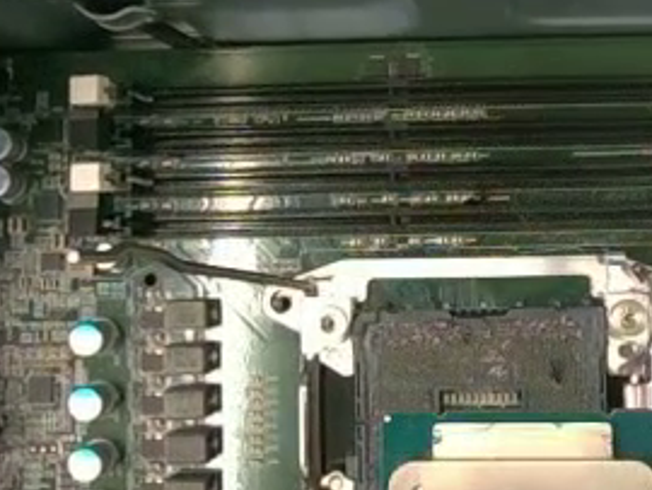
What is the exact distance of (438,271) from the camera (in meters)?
0.227

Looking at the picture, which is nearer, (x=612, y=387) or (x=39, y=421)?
(x=612, y=387)

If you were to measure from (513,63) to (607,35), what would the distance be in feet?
0.078

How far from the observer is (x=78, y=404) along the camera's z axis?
233 mm

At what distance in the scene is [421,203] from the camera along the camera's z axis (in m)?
0.228

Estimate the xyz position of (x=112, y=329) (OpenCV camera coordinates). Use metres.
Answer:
(-0.050, 0.020, 0.240)

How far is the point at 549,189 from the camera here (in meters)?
0.223

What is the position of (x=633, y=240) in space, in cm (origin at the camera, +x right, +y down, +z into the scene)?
(7.3, -0.1, 22.1)

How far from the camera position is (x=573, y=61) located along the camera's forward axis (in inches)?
8.77

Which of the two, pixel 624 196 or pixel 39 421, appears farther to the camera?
pixel 39 421

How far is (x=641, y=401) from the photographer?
0.212 meters

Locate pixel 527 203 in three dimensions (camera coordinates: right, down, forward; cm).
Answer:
(4.8, -1.0, 22.4)

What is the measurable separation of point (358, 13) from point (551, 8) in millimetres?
44

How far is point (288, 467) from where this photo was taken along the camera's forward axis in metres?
0.233

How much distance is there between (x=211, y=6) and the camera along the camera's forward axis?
220mm

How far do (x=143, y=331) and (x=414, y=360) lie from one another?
66 mm

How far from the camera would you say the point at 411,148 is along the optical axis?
229 mm

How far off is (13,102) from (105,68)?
0.98 inches

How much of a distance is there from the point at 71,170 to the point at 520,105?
10.4cm

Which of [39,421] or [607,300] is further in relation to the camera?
[39,421]

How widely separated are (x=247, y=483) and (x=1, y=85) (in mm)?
115
